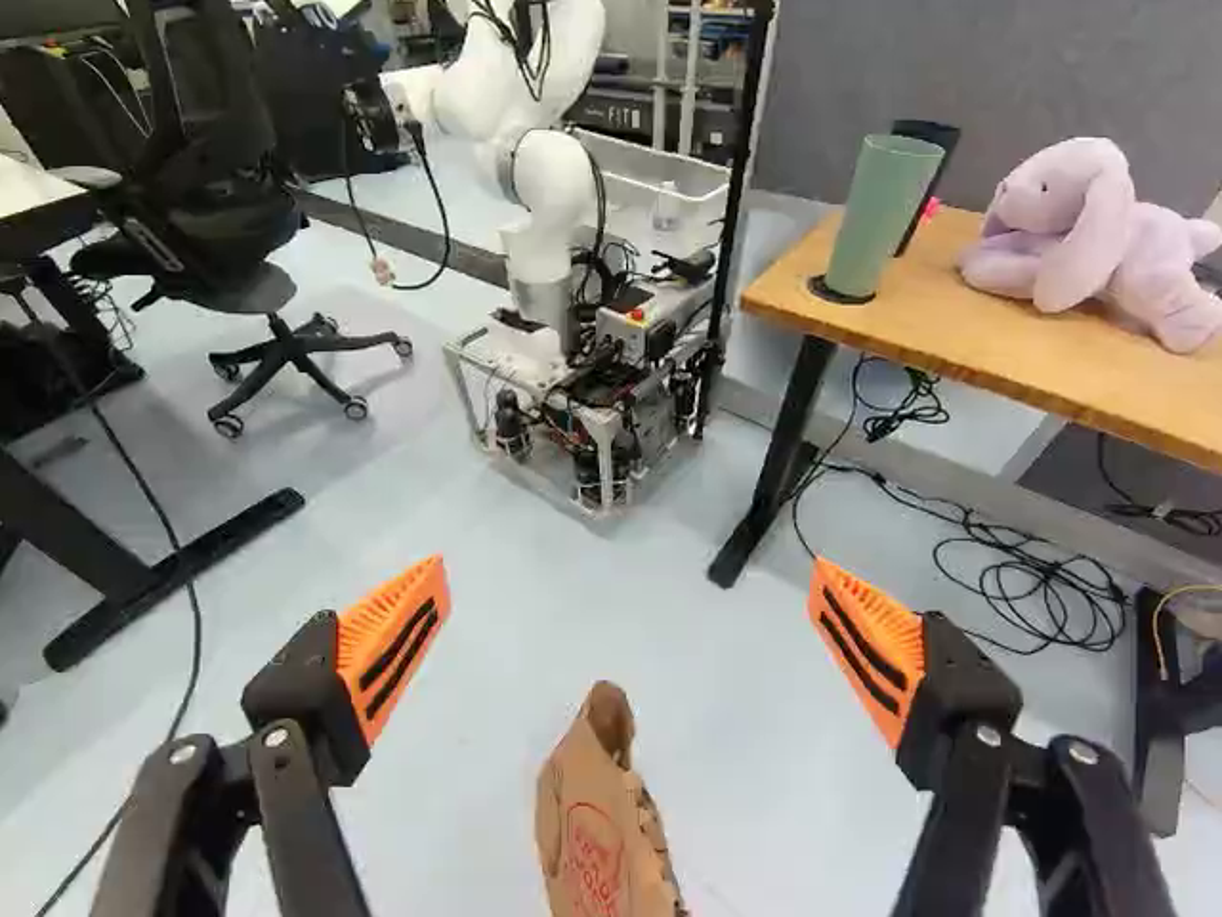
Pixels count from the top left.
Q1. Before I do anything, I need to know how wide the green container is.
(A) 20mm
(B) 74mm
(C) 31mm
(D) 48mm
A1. (B) 74mm

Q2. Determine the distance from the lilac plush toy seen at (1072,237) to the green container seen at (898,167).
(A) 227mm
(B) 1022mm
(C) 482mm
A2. (A) 227mm

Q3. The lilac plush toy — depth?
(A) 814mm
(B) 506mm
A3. (B) 506mm

